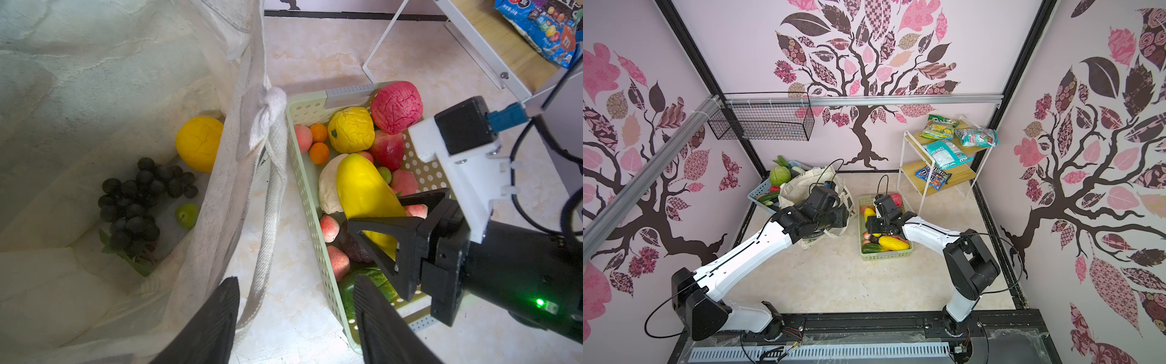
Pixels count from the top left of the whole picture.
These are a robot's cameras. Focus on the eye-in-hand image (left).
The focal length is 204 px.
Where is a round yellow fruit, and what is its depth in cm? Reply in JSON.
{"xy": [199, 143], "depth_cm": 25.4}
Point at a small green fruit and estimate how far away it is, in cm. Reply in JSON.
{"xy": [186, 215], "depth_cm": 27.0}
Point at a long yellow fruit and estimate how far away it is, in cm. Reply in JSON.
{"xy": [363, 188], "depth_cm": 20.7}
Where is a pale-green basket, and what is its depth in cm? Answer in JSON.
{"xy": [300, 110], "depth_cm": 29.7}
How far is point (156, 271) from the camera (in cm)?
25.4
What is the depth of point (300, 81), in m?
0.387
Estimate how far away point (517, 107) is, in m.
0.125
